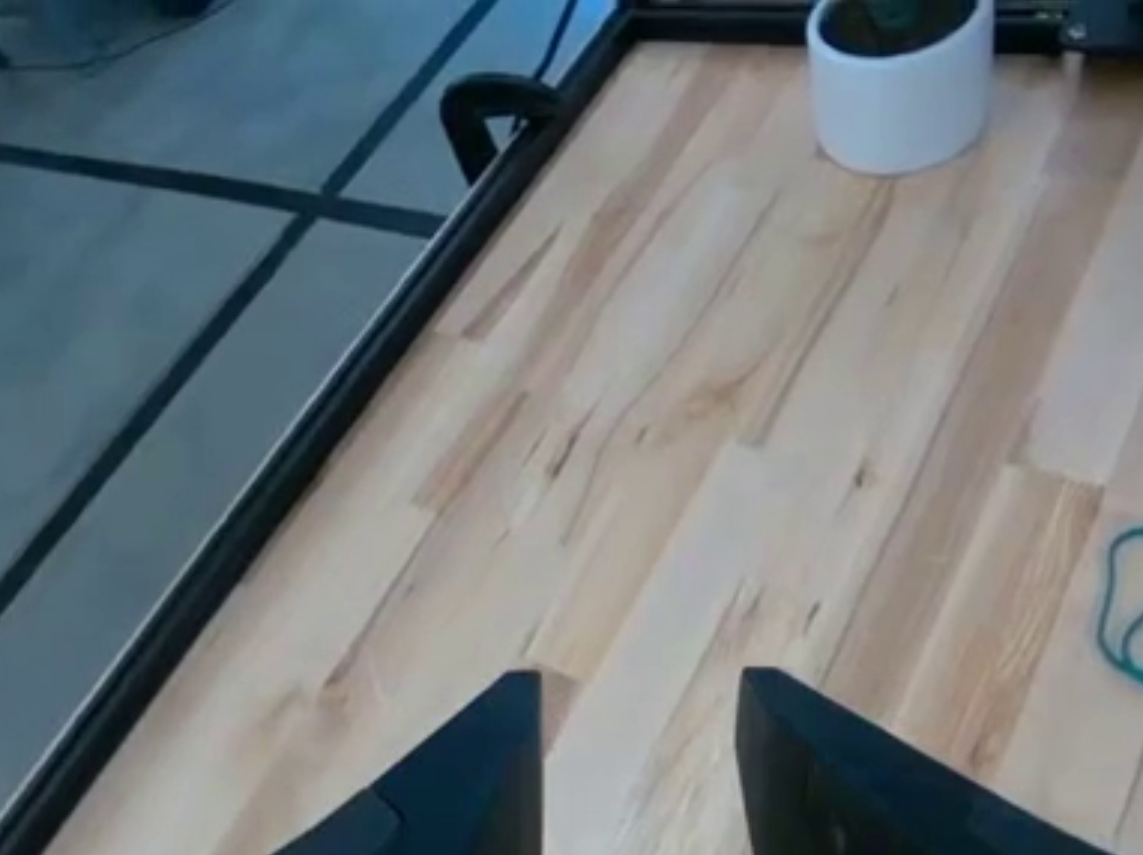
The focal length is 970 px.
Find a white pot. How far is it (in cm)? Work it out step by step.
Pixel: (896, 103)
Edge pixels: (812, 86), (988, 86)
Size in pixels = 988 - 812 = 176 px
Real size ≈ 9.7 cm
Distance = focal length · real size / size in pixels = 970 · 9.7 / 176 = 53.5 cm
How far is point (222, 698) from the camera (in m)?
0.52
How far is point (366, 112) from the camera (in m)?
2.55
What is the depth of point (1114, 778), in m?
0.37
